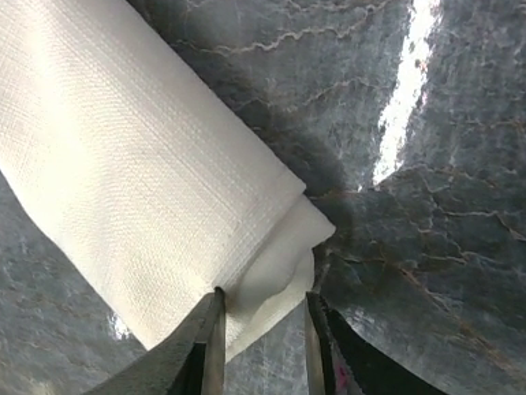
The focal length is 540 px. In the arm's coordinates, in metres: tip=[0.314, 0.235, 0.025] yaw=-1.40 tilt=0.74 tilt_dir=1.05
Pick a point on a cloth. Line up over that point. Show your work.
Cloth: pixel (170, 204)
Where the gripper would land: (265, 306)
Gap right in the image ≈ -0.023 m
Gap up in the image ≈ 0.028 m
Image right, in the arm's axes = (cos(yaw), sin(yaw)) = (cos(-1.40), sin(-1.40)) = (0.170, -0.985)
Image up, in the arm's axes = (-sin(yaw), cos(yaw)) = (0.985, 0.170)
Move = gap right · image right + gap up · image up = -0.023 · (0.170, -0.985) + 0.028 · (0.985, 0.170) = (0.024, 0.027) m
Goal = tip + move = (0.314, 0.235) + (0.024, 0.027) = (0.338, 0.262) m
Length of the move = √(0.024² + 0.027²) = 0.036 m
Lined up to begin with (within 0.02 m)? 0.036 ≥ 0.02, so no
